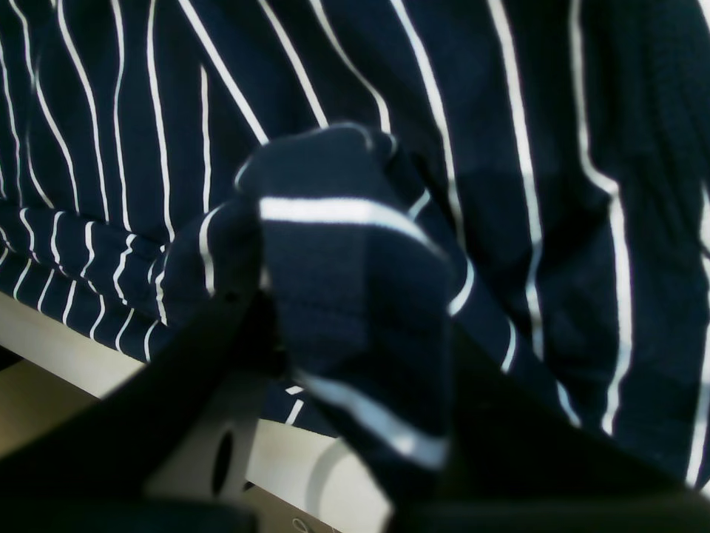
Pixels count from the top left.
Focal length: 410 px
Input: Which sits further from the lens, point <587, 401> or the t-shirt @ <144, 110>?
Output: the t-shirt @ <144, 110>
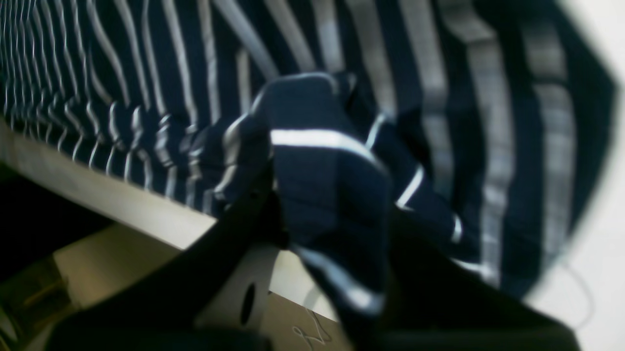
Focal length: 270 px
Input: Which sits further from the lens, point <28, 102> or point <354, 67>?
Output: point <28, 102>
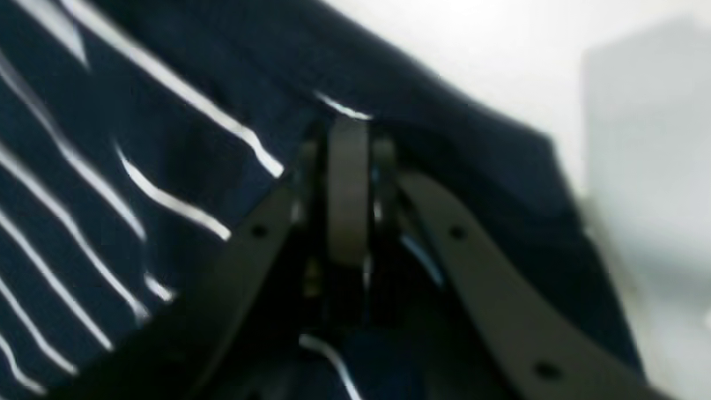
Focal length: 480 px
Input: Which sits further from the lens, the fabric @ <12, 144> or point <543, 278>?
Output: the fabric @ <12, 144>
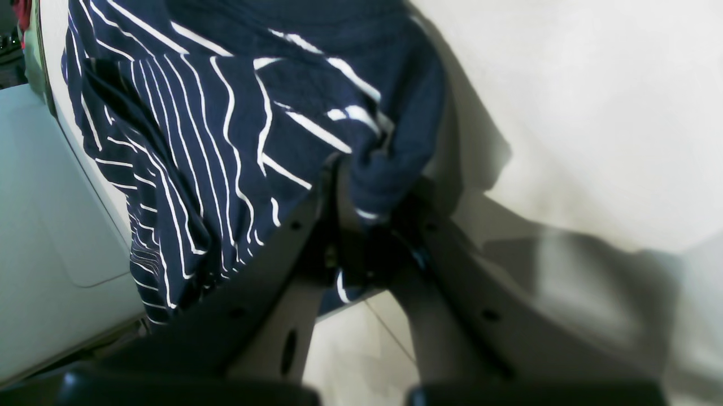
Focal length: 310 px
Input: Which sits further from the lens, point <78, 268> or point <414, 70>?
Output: point <78, 268>
